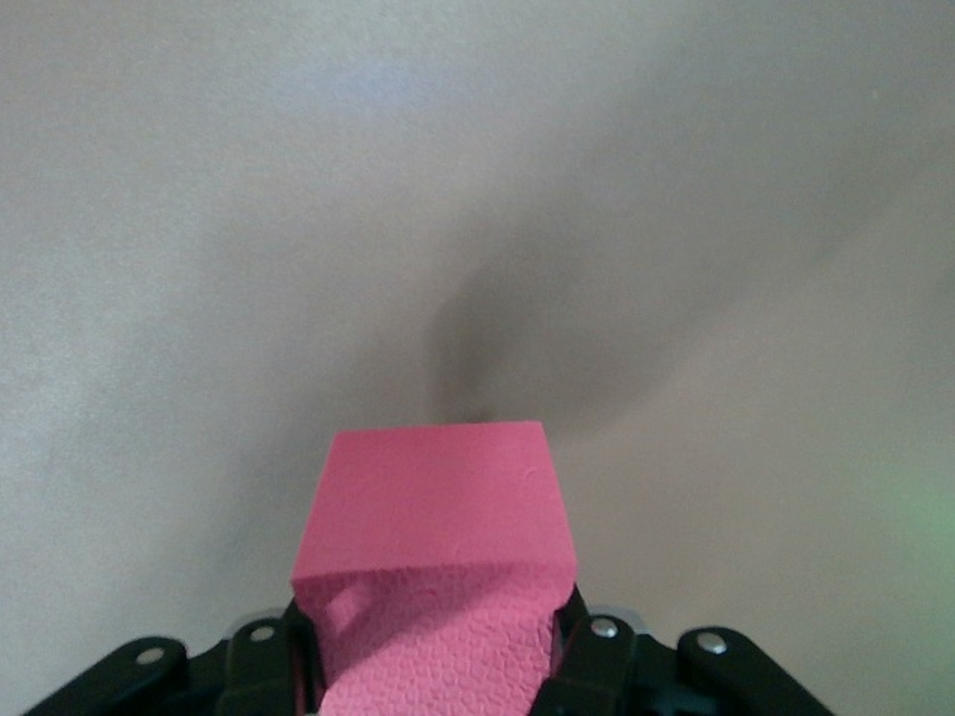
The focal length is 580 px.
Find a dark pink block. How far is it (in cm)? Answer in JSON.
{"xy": [436, 563], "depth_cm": 11.9}
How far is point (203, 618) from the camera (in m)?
0.244
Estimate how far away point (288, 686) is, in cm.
9.0
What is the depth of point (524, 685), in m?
0.130
